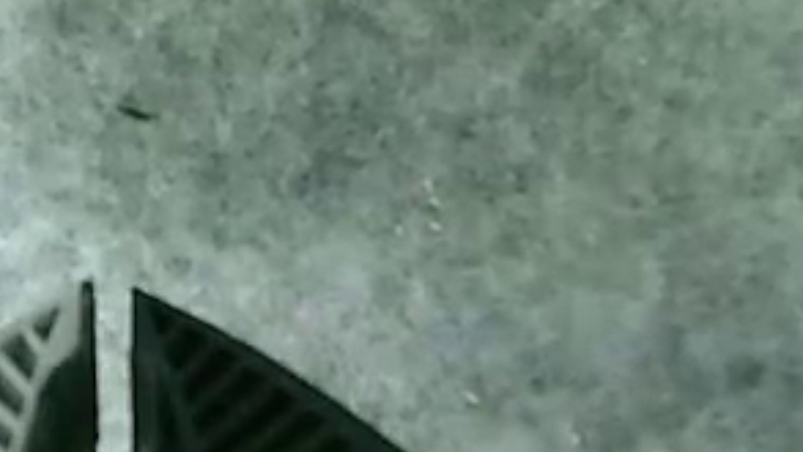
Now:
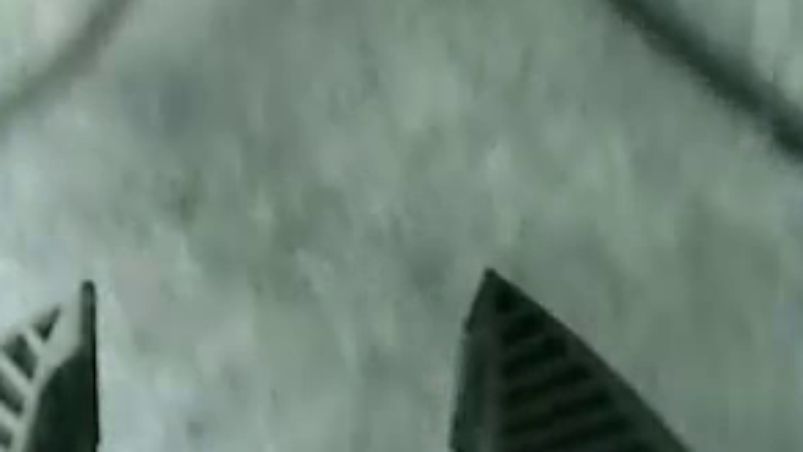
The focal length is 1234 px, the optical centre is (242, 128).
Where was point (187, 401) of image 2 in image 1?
[119, 79]
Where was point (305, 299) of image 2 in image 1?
out of view
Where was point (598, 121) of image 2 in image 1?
out of view
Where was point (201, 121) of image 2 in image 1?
out of view
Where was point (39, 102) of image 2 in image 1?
out of view
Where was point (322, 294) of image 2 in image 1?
out of view
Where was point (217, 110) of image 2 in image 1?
out of view
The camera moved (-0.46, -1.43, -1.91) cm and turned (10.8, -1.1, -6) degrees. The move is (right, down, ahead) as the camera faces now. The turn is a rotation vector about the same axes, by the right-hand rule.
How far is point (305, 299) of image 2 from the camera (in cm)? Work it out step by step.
In image 1: out of view, so can't triangulate
Depth by eye ~ 15.2 cm
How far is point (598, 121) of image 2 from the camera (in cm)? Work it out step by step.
In image 1: out of view, so can't triangulate
Depth by eye ~ 14.9 cm
